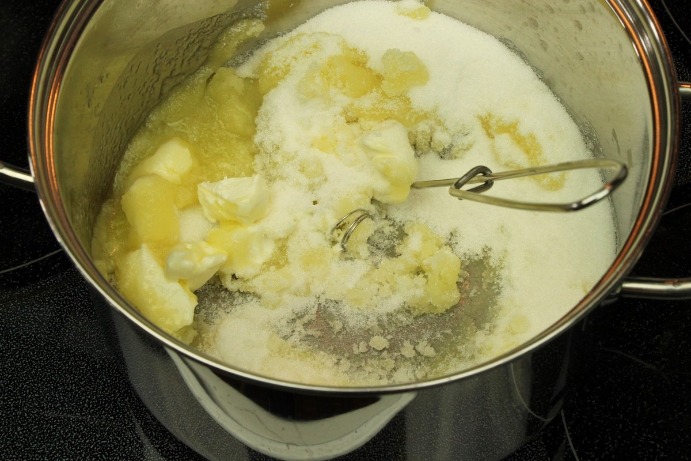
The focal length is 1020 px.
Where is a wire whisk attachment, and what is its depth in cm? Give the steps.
Location: (500, 201)
Endpoints: (332, 229), (626, 170)
Size in pixels = √((626 − 332)² + (229 − 170)²) = 300 px
Real size ≈ 12.8 cm
Depth = focal length × real size ÷ size in pixels = 1020 × 12.8 ÷ 300 = 43.5 cm
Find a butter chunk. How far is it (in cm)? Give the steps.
Location: (155, 291)
Endpoints: (124, 257), (187, 325)
Size in pixels = √((187 − 124)² + (325 − 257)²) = 93 px
Real size ≈ 4.2 cm
Depth = focal length × real size ÷ size in pixels = 1020 × 4.2 ÷ 93 = 46.1 cm
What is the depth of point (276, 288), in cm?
48.8
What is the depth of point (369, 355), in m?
0.491
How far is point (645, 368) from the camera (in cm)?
49.3
